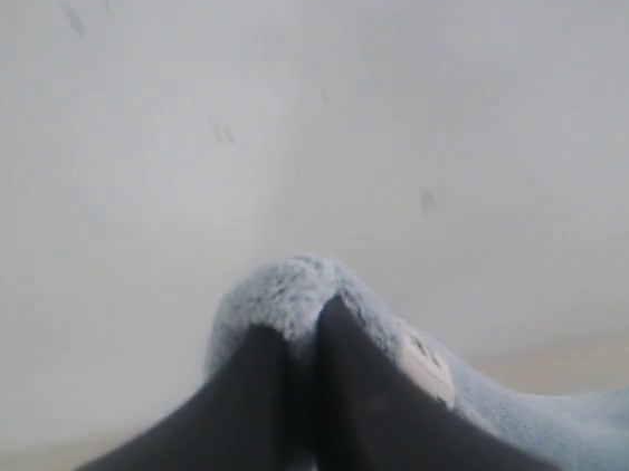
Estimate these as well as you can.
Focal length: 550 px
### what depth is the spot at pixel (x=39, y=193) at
45.4 centimeters.

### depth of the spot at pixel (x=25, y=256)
48.6 centimeters.

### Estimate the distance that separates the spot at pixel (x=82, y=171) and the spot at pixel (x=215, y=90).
13.0 centimeters.

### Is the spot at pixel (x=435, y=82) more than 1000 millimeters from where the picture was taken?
No.

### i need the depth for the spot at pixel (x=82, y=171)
45.1 centimeters.

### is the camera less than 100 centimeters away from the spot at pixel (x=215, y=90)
Yes.

